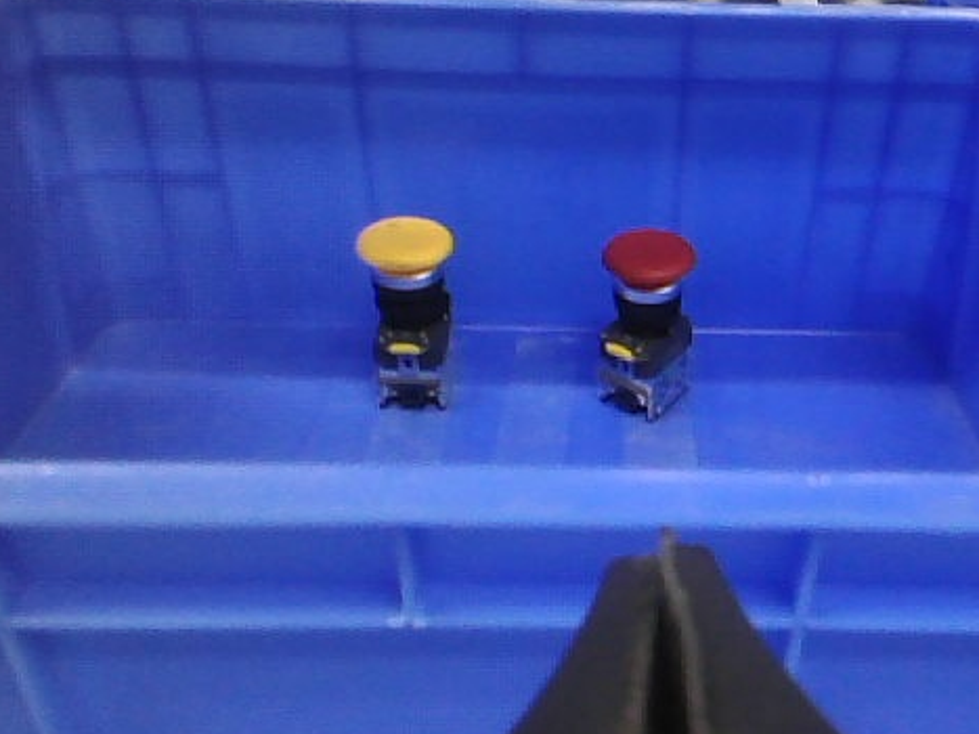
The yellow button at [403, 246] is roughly 3.8 centimeters across.
